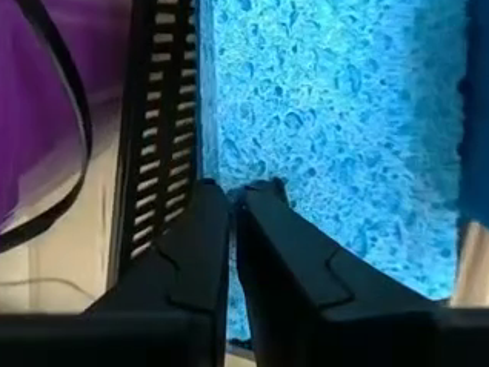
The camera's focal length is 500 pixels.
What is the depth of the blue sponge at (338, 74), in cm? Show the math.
Real span ≈ 6.0 cm
Edges: (202, 68), (459, 80)
Span in pixels = √((459 − 202)² + (80 − 68)²) = 257 px
Distance = focal length × real span ÷ span in pixels = 500 × 6.0 ÷ 257 = 11.7 cm
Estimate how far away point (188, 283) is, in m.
0.06
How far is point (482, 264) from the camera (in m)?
0.19
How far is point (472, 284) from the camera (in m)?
0.19
